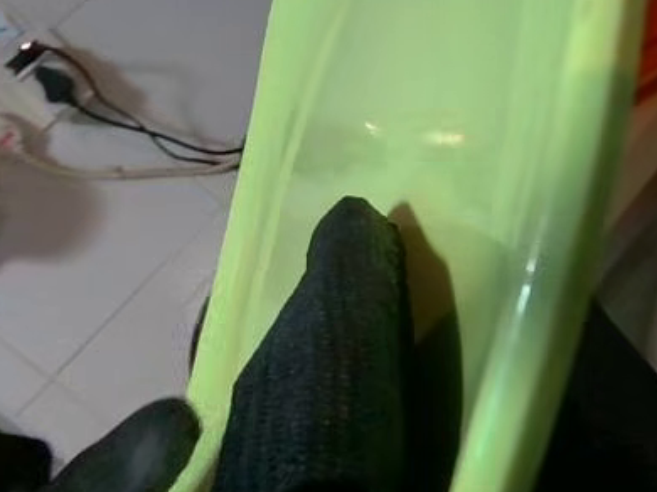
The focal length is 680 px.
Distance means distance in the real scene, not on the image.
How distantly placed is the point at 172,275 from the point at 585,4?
2.605ft

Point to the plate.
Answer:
[472,37]

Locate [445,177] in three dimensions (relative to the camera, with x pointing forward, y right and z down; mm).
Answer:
(99, 17, -10)

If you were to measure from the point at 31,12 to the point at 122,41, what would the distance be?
0.325 feet

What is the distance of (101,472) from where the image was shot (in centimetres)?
17.4

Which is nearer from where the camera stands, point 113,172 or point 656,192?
point 656,192

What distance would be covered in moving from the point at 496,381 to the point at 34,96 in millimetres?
782

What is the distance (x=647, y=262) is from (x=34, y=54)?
2.279ft

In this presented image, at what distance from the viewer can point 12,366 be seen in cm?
79.3

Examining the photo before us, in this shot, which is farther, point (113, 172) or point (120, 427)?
point (113, 172)

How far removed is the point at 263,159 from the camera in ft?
0.705

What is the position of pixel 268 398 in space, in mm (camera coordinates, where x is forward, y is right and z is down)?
(64, -5, 14)

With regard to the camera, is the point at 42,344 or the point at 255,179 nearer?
the point at 255,179

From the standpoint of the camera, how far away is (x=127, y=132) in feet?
2.584

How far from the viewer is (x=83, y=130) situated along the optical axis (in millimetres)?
776

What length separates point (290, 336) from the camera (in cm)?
6.8

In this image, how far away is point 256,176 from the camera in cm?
21.8

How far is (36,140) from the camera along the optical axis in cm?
76.5
